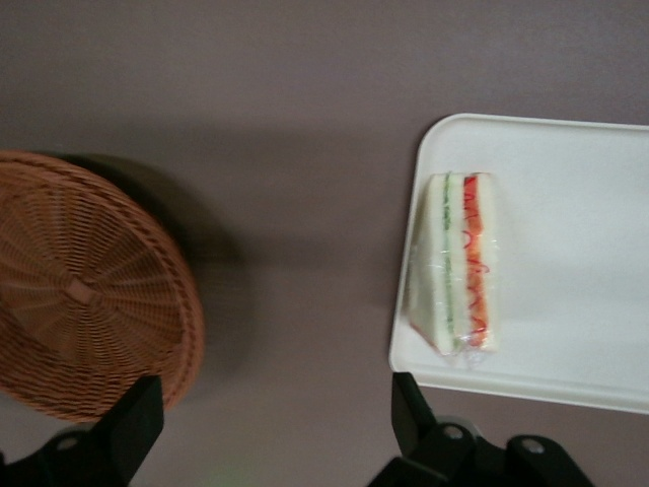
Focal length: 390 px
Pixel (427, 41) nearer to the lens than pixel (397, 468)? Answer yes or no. no
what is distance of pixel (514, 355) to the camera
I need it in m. 0.392
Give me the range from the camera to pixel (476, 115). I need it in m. 0.313
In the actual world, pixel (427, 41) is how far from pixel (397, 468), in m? 0.308
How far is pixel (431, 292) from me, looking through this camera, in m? 0.309
